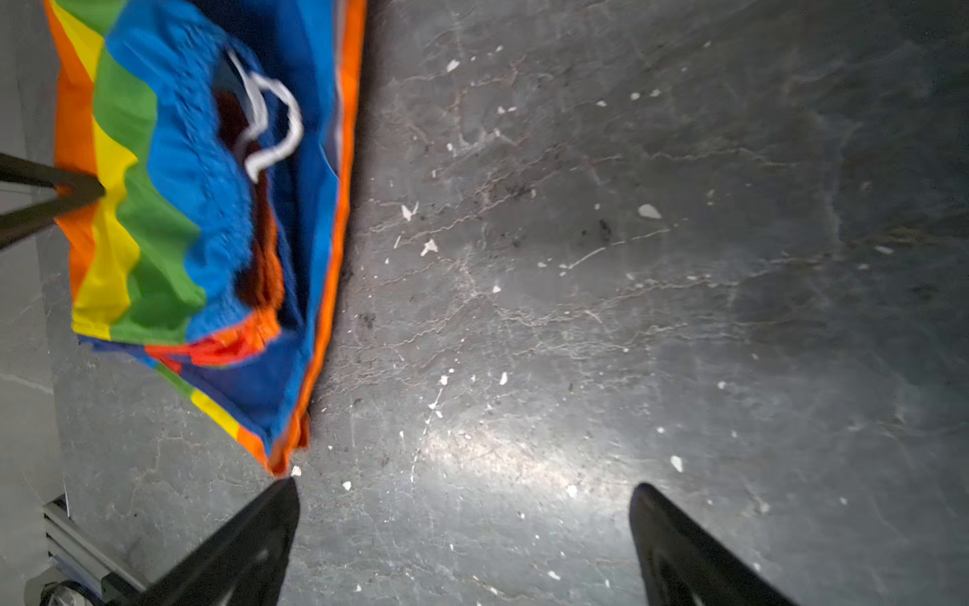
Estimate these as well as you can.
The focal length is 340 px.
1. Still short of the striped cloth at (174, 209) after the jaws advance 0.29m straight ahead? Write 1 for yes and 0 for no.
0
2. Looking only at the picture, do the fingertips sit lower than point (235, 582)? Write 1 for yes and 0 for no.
0
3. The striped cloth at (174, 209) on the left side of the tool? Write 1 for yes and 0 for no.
1
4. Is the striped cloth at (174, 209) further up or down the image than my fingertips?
up
